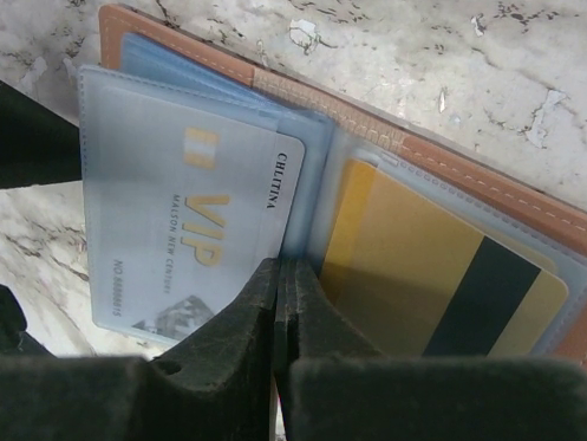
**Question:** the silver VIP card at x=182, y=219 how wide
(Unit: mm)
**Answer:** About 61 mm across.

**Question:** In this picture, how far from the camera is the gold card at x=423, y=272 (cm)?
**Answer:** The camera is 12.1 cm from the gold card at x=423, y=272.

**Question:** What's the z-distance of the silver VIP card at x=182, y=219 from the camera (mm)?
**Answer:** It's 149 mm away.

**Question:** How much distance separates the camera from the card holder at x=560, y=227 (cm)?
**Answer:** 10.5 cm or so.

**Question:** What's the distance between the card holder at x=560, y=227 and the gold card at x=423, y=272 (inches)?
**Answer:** Close to 1.3 in.

